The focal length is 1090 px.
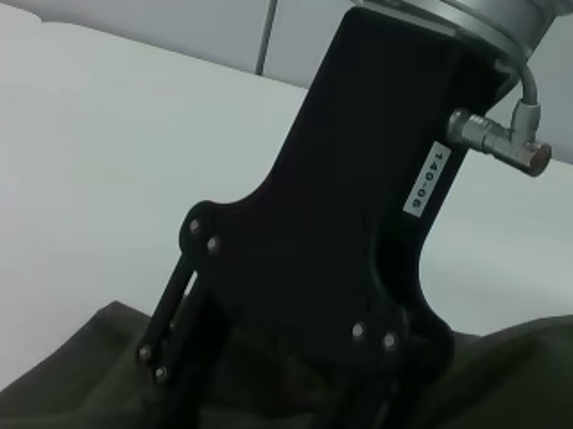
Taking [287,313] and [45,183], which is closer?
[287,313]

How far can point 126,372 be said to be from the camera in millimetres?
436

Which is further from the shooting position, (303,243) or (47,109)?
(47,109)

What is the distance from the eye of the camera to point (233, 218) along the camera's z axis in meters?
0.33

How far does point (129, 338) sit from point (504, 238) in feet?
0.93

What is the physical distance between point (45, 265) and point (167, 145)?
0.19 meters

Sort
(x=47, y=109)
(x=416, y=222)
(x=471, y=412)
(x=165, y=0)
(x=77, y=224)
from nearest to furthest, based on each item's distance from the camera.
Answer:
(x=416, y=222)
(x=471, y=412)
(x=77, y=224)
(x=47, y=109)
(x=165, y=0)

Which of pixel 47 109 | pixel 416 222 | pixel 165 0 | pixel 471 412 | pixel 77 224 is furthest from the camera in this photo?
pixel 165 0

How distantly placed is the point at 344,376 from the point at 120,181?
337 mm

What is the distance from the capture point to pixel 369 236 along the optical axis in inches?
12.07

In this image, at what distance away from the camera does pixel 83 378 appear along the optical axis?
1.415 feet

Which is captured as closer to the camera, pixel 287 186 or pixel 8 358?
pixel 287 186

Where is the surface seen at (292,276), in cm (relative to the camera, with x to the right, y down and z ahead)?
(0.2, 1.8, 31.6)

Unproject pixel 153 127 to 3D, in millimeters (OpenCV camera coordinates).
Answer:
(-87, -57, 710)

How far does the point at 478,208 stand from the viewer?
0.70 m

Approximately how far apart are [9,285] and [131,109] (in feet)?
0.87

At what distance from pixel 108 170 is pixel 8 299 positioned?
0.548ft

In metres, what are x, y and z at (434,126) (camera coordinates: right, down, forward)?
(0.041, -0.025, 0.303)

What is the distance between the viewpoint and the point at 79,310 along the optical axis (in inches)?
19.03

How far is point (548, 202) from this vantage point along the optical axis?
73.3cm

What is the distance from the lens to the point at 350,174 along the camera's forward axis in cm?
31.3

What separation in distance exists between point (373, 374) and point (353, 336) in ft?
0.04

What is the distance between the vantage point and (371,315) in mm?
301
